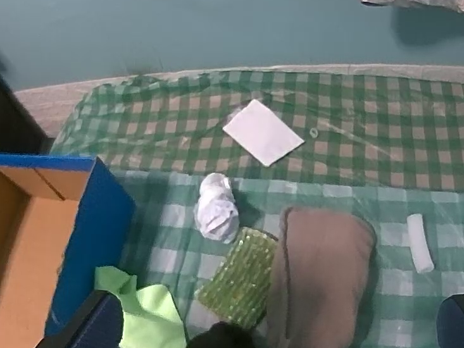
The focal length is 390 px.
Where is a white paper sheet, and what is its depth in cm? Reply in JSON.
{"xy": [264, 140], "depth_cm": 93.4}
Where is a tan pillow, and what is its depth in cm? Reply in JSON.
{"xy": [319, 292], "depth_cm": 37.6}
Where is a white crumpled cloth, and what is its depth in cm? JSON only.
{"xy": [216, 216], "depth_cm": 42.3}
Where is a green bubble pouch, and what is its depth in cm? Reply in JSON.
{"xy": [240, 282], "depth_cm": 41.7}
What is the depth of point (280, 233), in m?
0.421
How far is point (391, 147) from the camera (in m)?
0.909
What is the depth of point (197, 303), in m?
0.423
